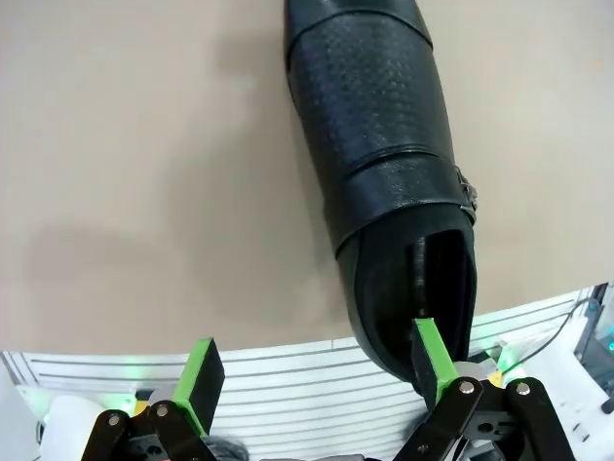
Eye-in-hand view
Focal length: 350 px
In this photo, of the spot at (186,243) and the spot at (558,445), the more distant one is the spot at (186,243).
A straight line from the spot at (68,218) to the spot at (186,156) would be 3.8 inches long.
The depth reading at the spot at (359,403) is 20.6 inches.
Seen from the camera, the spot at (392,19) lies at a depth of 6.0 inches.
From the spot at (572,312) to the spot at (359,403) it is 17.4 inches.
